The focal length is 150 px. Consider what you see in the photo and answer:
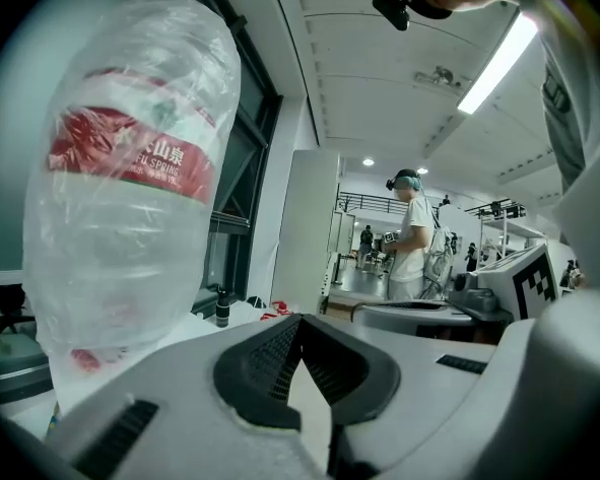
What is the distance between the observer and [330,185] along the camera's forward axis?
1.223 metres

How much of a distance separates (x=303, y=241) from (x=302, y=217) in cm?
19.6

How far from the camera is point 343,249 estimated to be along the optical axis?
1.520 m

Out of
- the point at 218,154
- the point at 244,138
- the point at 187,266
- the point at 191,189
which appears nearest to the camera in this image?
the point at 191,189

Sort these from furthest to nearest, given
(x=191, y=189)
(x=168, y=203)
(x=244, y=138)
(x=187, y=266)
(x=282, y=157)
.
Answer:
(x=282, y=157) → (x=244, y=138) → (x=187, y=266) → (x=191, y=189) → (x=168, y=203)

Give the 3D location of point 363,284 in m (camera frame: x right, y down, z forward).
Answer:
(1.360, 0.953, 3.058)

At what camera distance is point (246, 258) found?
1.332 m

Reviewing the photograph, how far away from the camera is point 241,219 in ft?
3.901

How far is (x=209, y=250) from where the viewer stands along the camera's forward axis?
1.420 m

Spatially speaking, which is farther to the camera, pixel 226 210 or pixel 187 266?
pixel 226 210

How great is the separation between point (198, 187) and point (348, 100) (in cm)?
240.3

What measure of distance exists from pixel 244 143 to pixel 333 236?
1209 mm

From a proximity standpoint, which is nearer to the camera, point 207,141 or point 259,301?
point 207,141

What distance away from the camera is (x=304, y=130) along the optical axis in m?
1.530

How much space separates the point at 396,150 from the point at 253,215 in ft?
9.081

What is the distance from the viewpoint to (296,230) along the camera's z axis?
127.7 centimetres

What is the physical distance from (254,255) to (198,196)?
4.041 feet

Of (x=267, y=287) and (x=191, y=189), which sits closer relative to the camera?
(x=191, y=189)

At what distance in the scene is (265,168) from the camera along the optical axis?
1346mm

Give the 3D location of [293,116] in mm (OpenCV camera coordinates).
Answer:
(-62, -1273, 1318)

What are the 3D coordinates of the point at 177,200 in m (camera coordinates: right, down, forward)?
(-0.127, -0.041, 0.131)

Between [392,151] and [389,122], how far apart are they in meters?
0.681

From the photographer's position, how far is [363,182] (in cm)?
670.5
